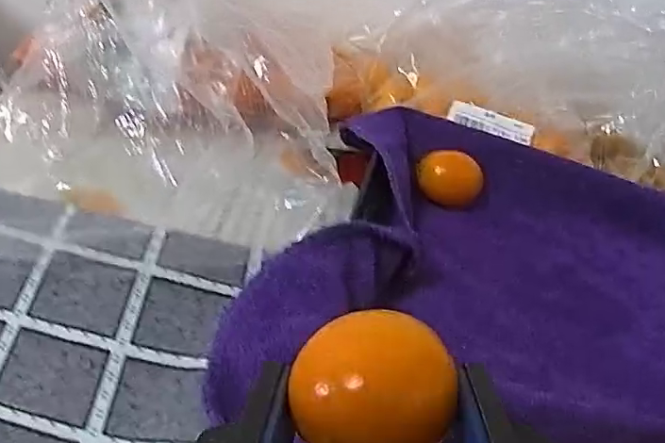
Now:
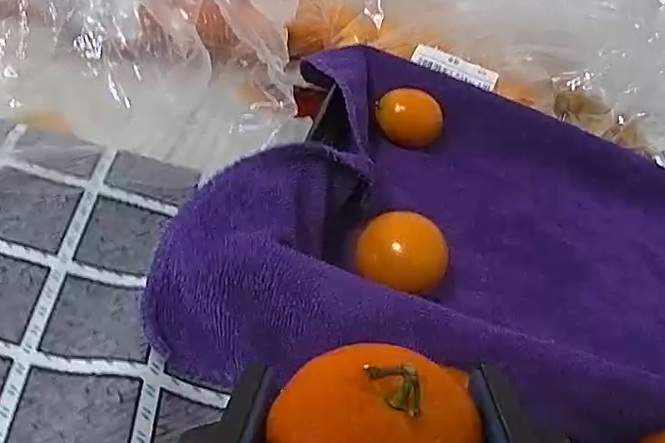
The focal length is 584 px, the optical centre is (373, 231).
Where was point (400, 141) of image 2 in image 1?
[441, 202]
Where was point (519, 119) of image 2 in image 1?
[556, 170]
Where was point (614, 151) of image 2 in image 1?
[650, 196]
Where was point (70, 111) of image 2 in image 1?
[117, 191]
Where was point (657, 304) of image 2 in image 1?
out of view
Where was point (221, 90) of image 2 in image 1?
[263, 163]
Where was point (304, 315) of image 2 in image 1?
hidden
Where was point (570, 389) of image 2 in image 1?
out of view
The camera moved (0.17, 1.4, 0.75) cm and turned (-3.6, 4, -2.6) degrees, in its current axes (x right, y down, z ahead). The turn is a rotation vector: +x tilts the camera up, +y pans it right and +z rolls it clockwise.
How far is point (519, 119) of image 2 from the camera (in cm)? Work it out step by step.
In image 1: (556, 170)
Lens distortion: too large to triangulate
Estimated depth ≈ 34.0 cm
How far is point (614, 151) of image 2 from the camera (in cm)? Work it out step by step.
In image 1: (650, 196)
Lens distortion: too large to triangulate
Estimated depth ≈ 34.6 cm
